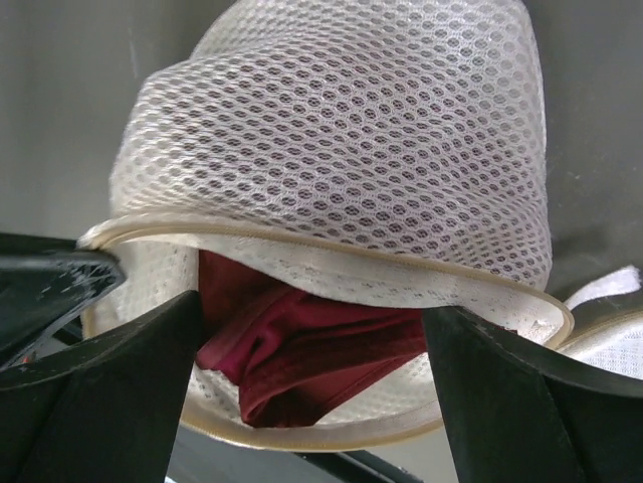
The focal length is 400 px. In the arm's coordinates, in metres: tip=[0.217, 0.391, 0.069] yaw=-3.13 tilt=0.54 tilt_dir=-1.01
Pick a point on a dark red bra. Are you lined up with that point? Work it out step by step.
Dark red bra: at (302, 358)
Going straight down, the gripper lands at: (311, 298)
Gap right in the image ≈ 0.002 m
Gap up in the image ≈ -0.016 m
Image right, in the arm's axes = (cos(yaw), sin(yaw)) = (cos(-3.13), sin(-3.13)) = (-1.000, -0.012)
Image up, in the arm's axes = (-sin(yaw), cos(yaw)) = (0.012, -1.000)
Move = gap right × image right + gap up × image up = 0.002 × (-1.000, -0.012) + (-0.016) × (0.012, -1.000) = (-0.002, 0.016) m
Goal = tip + move = (0.217, 0.391) + (-0.002, 0.016) = (0.215, 0.407) m
Distance to move = √((-0.002)² + 0.016²) = 0.016 m
Lined up (within 0.02 m)? 0.016 < 0.02, so yes
